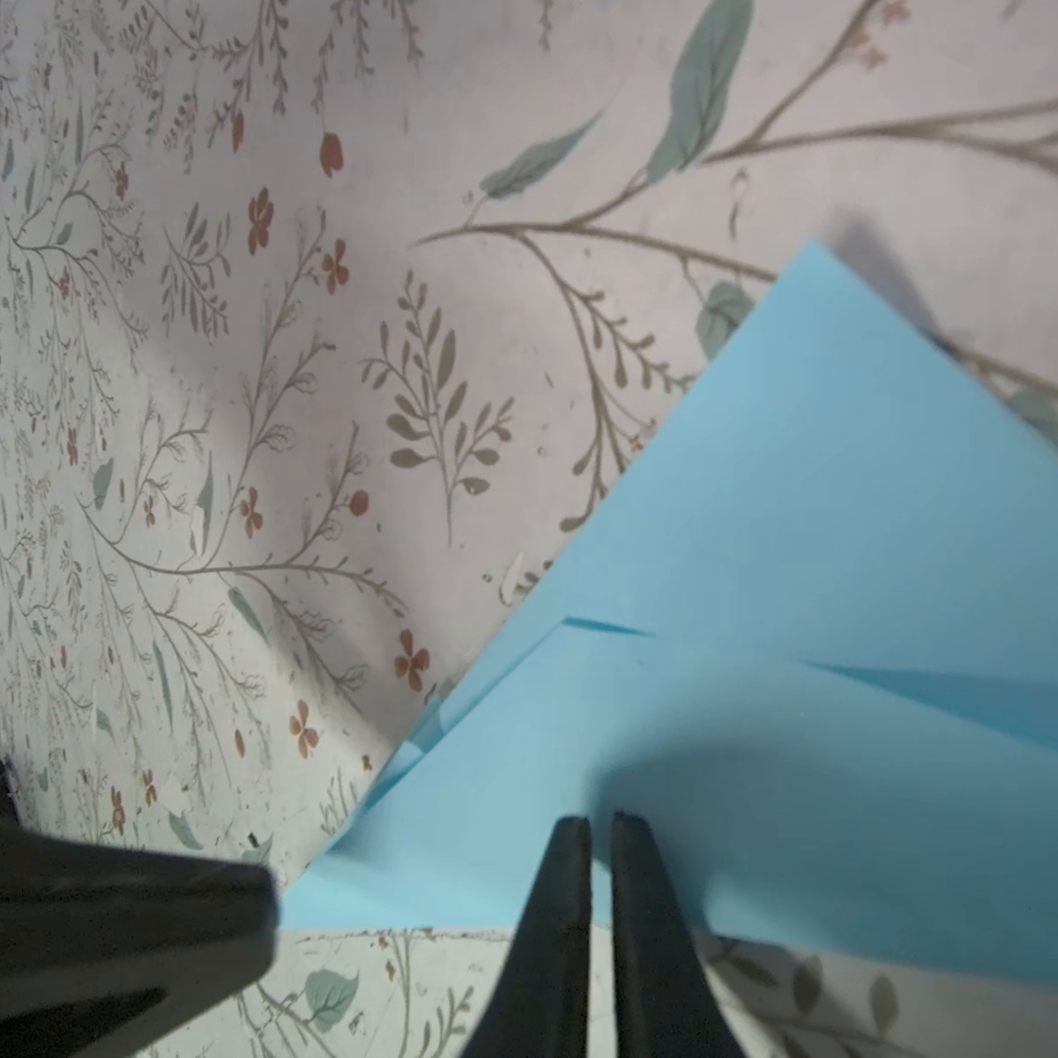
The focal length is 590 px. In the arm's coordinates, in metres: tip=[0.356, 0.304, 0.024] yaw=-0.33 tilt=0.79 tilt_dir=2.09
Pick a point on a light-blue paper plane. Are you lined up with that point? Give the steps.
Light-blue paper plane: pixel (964, 743)
Going straight down, the gripper lands at: (615, 839)
Error right in the picture ≈ 0.049 m
Error up in the picture ≈ 0.025 m
Picture right, in the arm's axes = (cos(yaw), sin(yaw)) = (cos(-0.33), sin(-0.33)) = (0.946, -0.324)
Picture up, in the arm's axes = (-sin(yaw), cos(yaw)) = (0.324, 0.946)
Move = error right × picture right + error up × picture up = 0.049 × (0.946, -0.324) + 0.025 × (0.324, 0.946) = (0.054, 0.008) m
New position = tip + move = (0.356, 0.304) + (0.054, 0.008) = (0.410, 0.312) m
Distance to move = √(0.054² + 0.008²) = 0.055 m
Lined up (within 0.02 m)? 0.055 ≥ 0.02, so no
